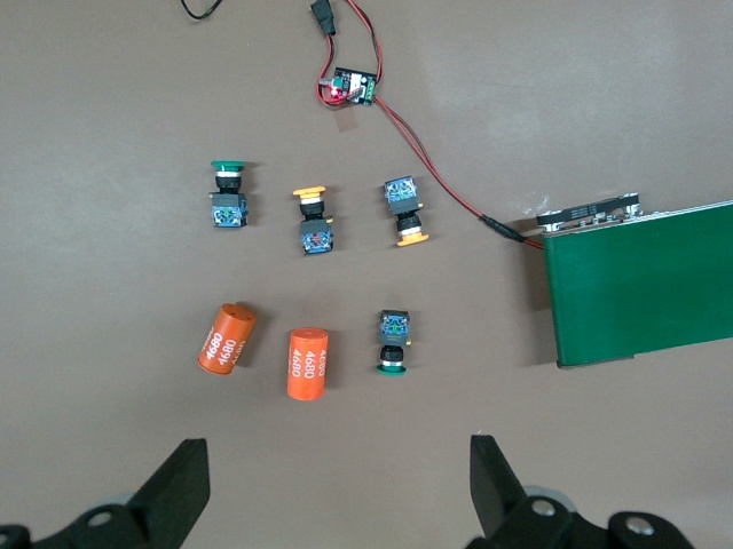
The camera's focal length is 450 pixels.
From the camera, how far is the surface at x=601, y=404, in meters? Roughly 0.579 m from the viewpoint.
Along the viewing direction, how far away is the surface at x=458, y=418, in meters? Around 0.590 m.
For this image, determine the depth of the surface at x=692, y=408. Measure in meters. Looks like 0.576 m.
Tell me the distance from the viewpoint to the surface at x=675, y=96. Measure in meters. Estimated at 0.508 m.
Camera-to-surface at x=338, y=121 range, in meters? I'd say 0.528 m.
